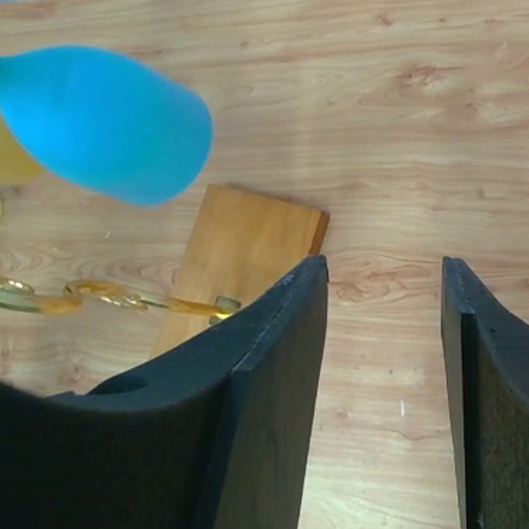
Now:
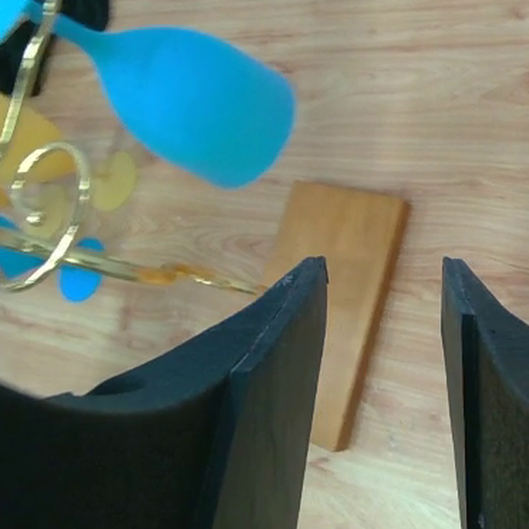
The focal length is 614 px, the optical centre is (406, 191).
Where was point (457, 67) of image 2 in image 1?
[332, 74]
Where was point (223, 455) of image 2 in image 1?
on the gripper
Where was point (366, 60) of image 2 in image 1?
[241, 73]
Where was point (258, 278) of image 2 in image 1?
[149, 301]
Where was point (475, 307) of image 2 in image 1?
on the gripper
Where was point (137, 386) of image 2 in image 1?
on the gripper
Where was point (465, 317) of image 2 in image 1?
on the gripper
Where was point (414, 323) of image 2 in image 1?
hidden
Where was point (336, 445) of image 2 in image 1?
hidden
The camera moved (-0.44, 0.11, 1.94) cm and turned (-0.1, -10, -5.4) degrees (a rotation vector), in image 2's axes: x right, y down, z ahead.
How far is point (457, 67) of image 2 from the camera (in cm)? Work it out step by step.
Same point in image 1: (332, 74)
Lens distortion: small
With the camera's turn undone = (332, 74) rotated by (0.1, 10, 5.4) degrees = (451, 72)
Shift in x = 451 - 457 = -6 px, too small to triangulate
Depth ≈ 55.9 cm
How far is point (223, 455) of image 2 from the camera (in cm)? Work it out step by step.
Same point in image 1: it moves with the camera, so can't triangulate
Depth ≈ 6.8 cm
